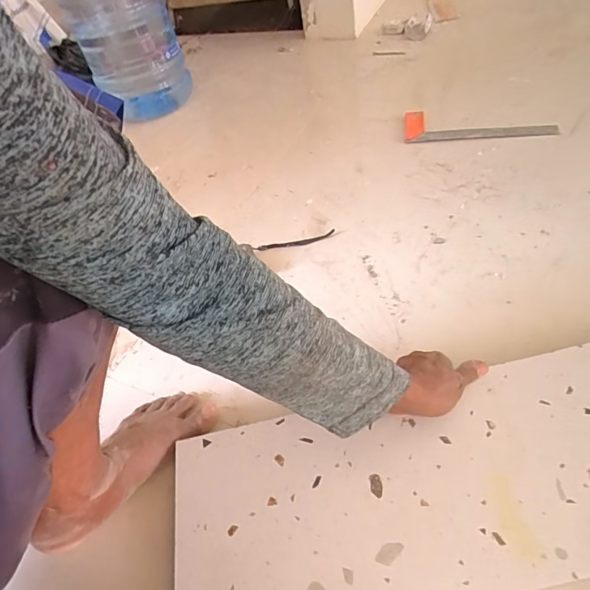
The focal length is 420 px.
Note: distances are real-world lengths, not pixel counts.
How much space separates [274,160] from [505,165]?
0.516 m

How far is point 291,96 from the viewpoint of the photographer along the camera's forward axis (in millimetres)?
1329

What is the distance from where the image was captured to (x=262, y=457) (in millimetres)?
490

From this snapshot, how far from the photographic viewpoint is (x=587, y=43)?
3.867ft

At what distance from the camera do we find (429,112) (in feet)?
3.569

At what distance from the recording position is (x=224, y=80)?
1.513 meters

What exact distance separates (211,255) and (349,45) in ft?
5.554

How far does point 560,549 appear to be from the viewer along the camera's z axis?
395 mm

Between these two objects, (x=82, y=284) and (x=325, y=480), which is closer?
(x=82, y=284)

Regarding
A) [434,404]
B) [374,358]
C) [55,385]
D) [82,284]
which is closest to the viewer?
[82,284]

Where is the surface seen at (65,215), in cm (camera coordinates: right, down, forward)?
(-10.5, -3.6, 19.2)

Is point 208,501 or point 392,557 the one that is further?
point 208,501

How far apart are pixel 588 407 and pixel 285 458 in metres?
0.349

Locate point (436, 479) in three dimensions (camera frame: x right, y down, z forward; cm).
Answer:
(15.1, 19.7, 44.8)

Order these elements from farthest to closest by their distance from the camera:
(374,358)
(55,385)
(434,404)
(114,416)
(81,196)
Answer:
(114,416)
(434,404)
(374,358)
(55,385)
(81,196)

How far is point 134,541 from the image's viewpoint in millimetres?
475

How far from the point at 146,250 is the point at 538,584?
446mm

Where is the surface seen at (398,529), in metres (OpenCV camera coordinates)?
(0.104, 0.238, 0.424)

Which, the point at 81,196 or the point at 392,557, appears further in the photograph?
the point at 392,557

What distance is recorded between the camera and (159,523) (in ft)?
1.585

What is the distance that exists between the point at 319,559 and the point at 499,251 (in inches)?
21.36

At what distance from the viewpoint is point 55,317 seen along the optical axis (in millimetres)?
272

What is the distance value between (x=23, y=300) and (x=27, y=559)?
1.248ft
